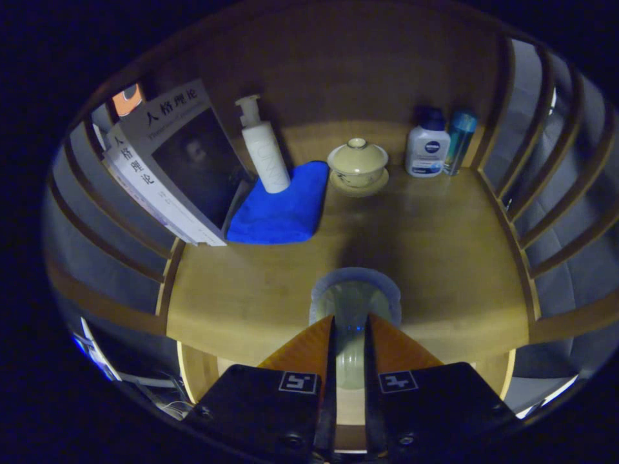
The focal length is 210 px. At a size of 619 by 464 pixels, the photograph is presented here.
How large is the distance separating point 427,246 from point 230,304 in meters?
0.270

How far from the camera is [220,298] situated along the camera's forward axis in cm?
25.7

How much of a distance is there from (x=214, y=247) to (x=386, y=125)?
0.337 meters

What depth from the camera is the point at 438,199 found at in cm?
26.1

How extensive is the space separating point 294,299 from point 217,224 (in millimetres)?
167

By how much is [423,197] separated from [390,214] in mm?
65

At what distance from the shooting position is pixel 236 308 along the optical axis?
24.3 centimetres

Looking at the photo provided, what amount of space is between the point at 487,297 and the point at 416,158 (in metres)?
0.243

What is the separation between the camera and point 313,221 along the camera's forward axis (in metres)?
0.277

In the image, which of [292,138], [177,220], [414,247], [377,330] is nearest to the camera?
[377,330]

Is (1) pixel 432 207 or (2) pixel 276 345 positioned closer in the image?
(2) pixel 276 345

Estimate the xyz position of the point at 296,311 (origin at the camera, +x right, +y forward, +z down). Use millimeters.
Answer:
(-19, 223, 104)

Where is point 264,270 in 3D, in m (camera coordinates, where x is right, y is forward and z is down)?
(-0.060, 0.265, 0.056)

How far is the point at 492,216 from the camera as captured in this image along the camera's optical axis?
21.8 centimetres

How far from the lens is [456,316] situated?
167 mm

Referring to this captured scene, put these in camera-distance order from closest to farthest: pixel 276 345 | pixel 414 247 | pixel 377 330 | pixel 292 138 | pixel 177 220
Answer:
pixel 377 330, pixel 276 345, pixel 414 247, pixel 177 220, pixel 292 138

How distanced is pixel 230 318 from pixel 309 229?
0.568ft

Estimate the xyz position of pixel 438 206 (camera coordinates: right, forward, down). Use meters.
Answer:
(0.183, 0.254, -0.044)

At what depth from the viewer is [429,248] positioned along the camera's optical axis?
0.223 metres

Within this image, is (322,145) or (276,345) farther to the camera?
(322,145)

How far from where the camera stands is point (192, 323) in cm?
24.3

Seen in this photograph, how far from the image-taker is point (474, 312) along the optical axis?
0.160 metres

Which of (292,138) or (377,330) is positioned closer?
(377,330)
